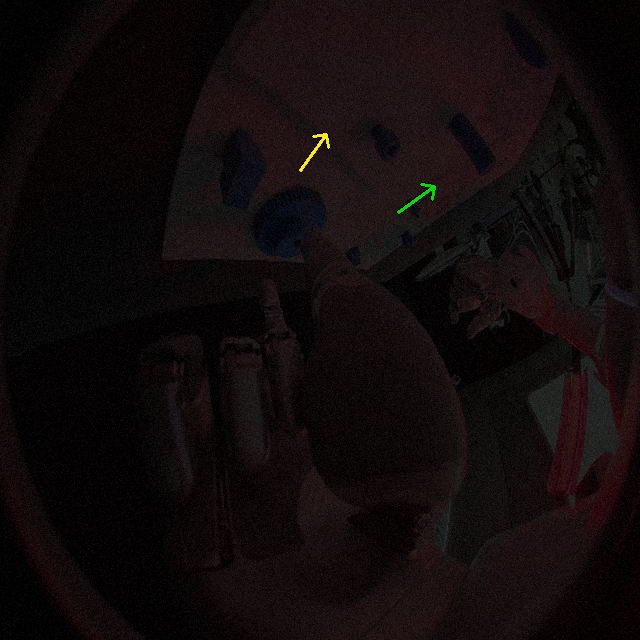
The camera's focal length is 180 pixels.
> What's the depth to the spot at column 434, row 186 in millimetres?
roughly 165 millimetres
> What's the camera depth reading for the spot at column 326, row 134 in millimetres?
roughly 71 millimetres
